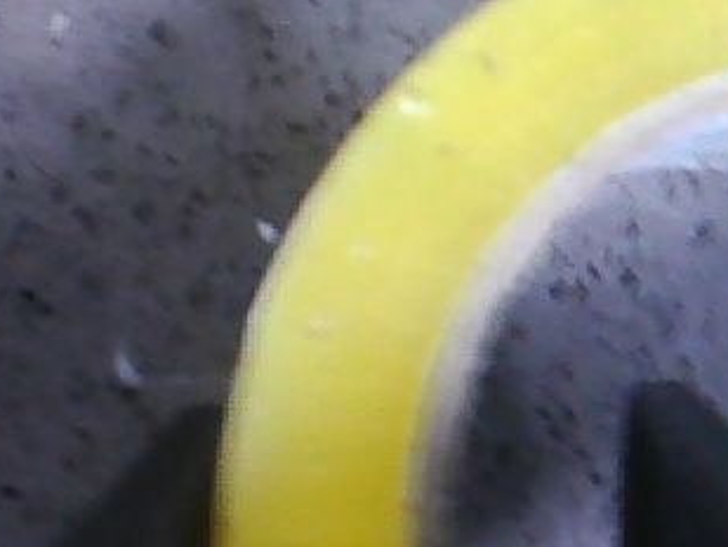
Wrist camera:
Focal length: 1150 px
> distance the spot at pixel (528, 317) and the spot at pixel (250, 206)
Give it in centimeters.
3.8 cm or so.
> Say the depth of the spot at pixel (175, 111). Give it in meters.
The depth is 0.149 m.
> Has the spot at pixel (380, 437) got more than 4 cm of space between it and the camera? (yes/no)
Yes
